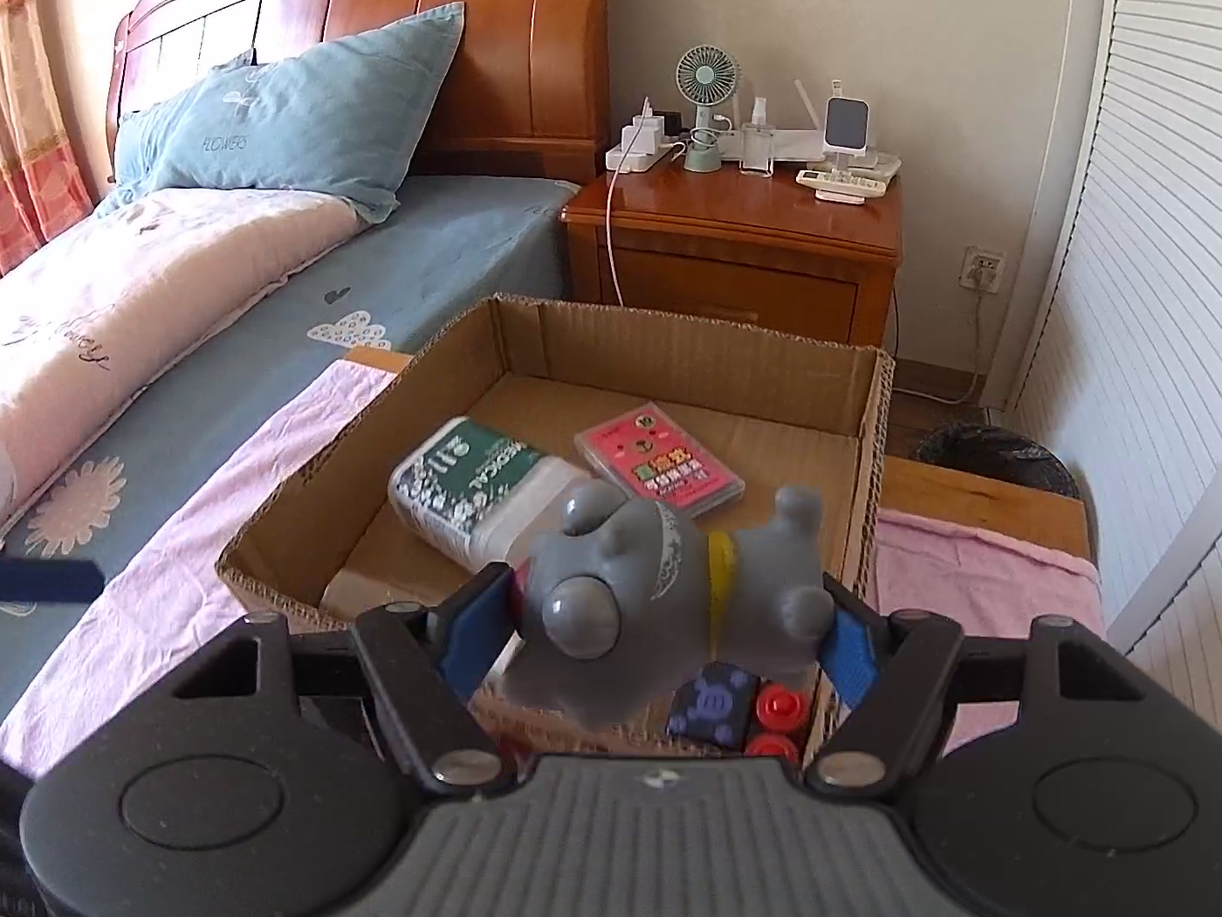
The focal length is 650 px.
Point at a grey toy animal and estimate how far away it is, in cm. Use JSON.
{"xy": [631, 600], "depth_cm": 11.8}
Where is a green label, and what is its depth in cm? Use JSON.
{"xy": [471, 465], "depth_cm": 29.6}
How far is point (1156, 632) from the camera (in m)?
0.45
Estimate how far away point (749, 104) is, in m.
1.04
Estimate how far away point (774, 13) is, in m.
0.96
